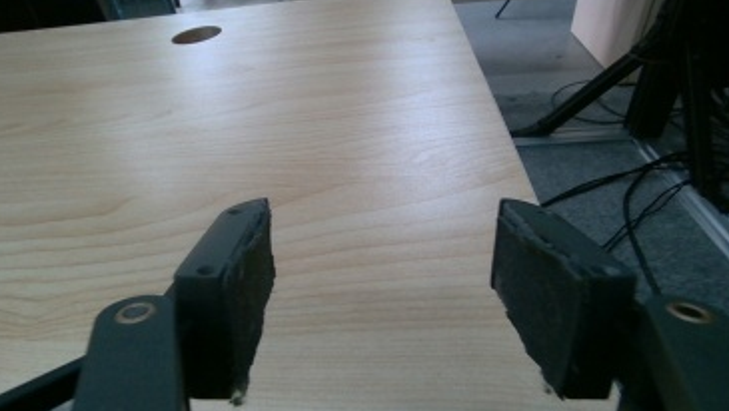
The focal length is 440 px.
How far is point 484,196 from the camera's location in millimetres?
197

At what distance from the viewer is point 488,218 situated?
186 millimetres

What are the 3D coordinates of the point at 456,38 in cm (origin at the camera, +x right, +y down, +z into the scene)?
(7.2, -13.1, 34.5)

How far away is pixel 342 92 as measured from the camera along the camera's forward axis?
0.956 feet

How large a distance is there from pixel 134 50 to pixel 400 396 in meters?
0.421

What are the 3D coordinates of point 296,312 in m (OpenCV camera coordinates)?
(-0.025, 0.039, 0.158)

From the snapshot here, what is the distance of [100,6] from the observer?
1.345m

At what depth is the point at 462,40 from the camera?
0.339 meters

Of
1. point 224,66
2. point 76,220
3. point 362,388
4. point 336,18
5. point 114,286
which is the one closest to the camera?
point 362,388

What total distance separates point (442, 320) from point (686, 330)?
94 millimetres

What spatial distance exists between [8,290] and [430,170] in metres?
0.197

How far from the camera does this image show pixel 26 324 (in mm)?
166

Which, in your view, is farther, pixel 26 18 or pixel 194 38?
pixel 26 18

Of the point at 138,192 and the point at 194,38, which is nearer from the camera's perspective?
the point at 138,192

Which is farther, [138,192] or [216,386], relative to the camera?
[138,192]

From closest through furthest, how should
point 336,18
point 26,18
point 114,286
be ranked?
point 114,286, point 336,18, point 26,18

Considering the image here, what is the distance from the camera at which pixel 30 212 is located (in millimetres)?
223

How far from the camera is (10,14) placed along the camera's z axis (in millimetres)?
1184

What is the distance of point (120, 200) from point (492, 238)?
18.6 centimetres

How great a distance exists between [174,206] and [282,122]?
87 millimetres

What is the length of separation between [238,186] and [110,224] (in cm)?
6.4

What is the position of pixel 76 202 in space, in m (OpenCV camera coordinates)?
(-0.153, -0.002, 0.224)

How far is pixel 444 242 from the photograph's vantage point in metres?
0.178
